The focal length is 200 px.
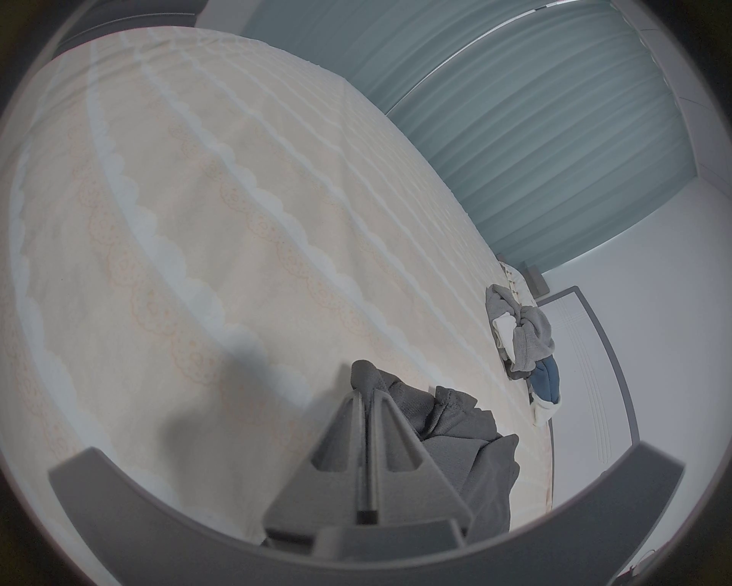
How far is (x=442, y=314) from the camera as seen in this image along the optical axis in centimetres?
22.9

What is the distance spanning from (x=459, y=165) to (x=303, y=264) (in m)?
1.43

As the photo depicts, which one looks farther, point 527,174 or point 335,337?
point 527,174

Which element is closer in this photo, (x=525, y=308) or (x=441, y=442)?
(x=441, y=442)

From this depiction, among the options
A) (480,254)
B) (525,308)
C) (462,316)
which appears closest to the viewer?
(462,316)

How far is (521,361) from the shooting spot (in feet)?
1.04

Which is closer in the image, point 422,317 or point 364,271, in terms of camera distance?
point 364,271

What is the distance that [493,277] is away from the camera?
2.186ft

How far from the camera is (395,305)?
0.564ft

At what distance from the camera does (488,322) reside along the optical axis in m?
0.37

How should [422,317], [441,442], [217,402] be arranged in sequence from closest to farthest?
[217,402], [441,442], [422,317]

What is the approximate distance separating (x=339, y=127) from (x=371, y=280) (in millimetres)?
296

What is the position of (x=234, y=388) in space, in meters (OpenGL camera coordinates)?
(-0.057, -0.042, -0.072)

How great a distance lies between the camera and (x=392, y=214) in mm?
249

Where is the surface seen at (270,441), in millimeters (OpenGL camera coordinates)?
(-43, -67, -71)

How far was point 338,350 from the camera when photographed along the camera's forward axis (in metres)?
0.12

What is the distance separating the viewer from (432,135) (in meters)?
1.02

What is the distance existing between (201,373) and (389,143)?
63.7 centimetres

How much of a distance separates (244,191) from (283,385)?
0.12m

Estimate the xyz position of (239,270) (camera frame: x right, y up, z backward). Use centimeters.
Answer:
(-6.6, 1.2, -9.5)

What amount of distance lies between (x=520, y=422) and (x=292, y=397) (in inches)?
20.48

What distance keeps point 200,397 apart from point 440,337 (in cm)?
21.0

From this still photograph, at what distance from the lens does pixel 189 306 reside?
7.1 centimetres
